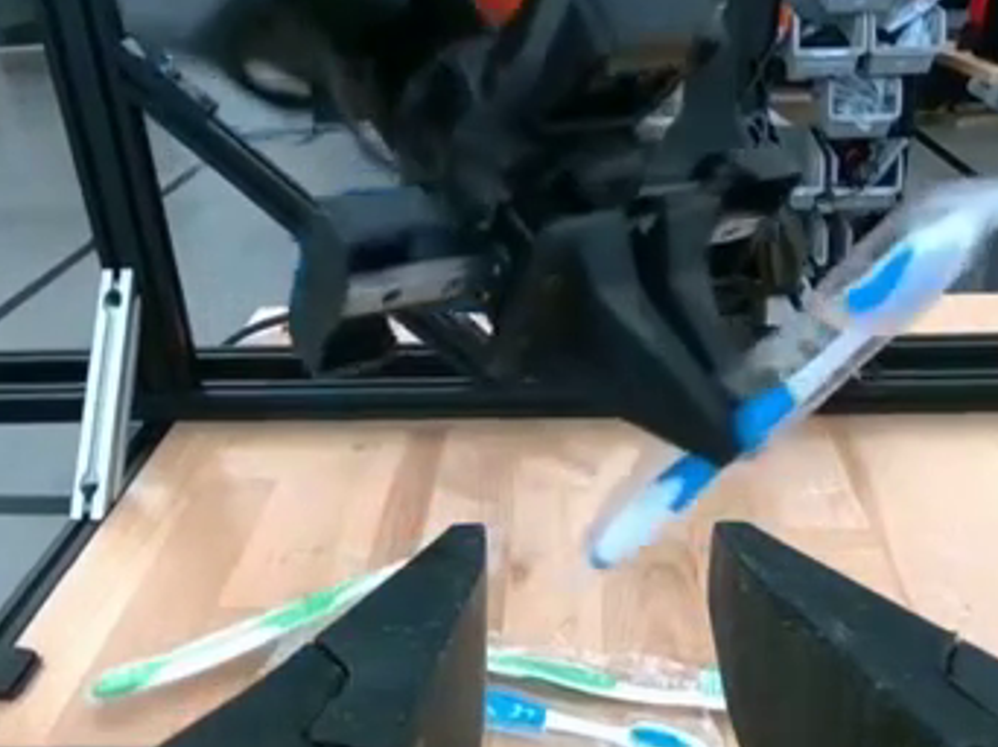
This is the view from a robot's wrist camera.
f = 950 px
Sideways adjustment for the blue-bristled toothbrush at (885, 302) in mm? 80 millimetres to the right.
Tell me whether the jaws would still fall short of the blue-bristled toothbrush at (885, 302) once pushed 300 millimetres along their axis. True or false? False.
